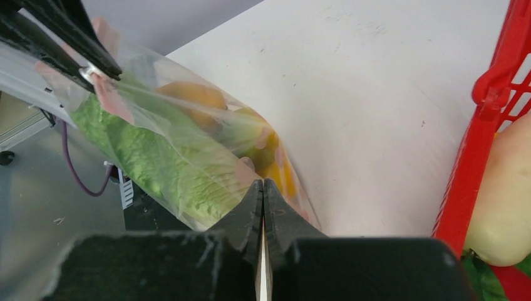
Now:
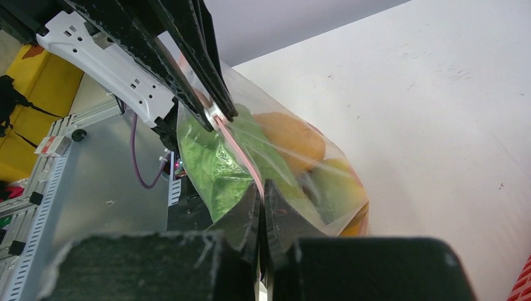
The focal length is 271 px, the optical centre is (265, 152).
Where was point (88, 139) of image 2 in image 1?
[18, 160]
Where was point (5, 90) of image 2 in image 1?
out of view
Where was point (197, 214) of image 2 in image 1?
[154, 210]
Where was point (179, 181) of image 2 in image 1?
[130, 182]
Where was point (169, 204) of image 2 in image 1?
[123, 207]
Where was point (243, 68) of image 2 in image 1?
[175, 55]
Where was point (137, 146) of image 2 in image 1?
[77, 156]
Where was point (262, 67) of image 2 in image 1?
[194, 52]
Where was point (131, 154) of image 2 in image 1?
[72, 166]
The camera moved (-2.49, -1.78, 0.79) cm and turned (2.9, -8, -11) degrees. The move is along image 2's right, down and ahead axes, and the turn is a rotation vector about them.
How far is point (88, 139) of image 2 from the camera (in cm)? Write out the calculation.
In image 1: (18, 160)
Lens distortion: small
Corrected for the turn = (18, 160) rotated by (-2.9, 8, 11) degrees = (81, 133)
Parallax in x = 81 - 88 = -7 px, too small to triangulate
Depth ≈ 75.8 cm
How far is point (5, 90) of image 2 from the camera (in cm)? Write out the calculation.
In image 1: out of view, so can't triangulate
Depth ≈ 194.6 cm
